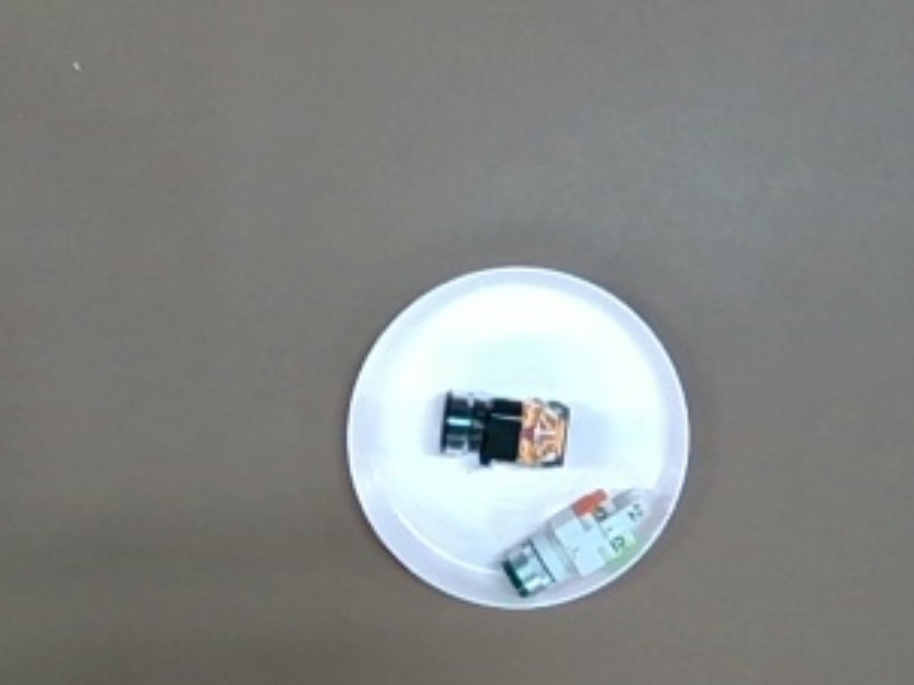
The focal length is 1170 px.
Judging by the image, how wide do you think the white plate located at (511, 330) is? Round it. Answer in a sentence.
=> The white plate located at (511, 330) has a width of 18 centimeters.
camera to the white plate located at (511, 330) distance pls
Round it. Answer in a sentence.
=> The estimated depth of the white plate located at (511, 330) from the camera is 64 centimeters.
